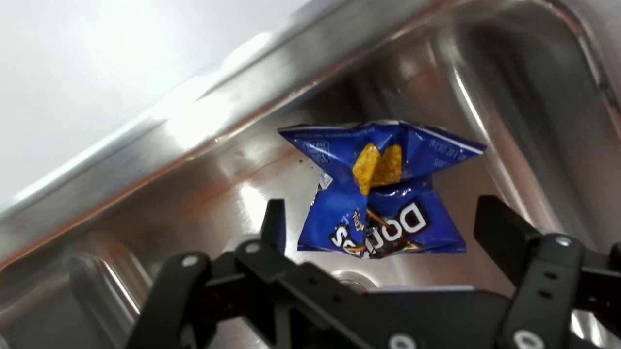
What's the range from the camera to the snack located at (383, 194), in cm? 21.5 cm.
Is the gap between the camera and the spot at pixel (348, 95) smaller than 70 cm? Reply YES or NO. YES.
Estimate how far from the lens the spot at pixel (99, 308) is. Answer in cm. 32.9 cm.
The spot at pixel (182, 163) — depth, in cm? 21.0 cm.
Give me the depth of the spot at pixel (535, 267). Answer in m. 0.092 m.
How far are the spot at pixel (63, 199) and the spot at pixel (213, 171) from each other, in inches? 4.5 in.
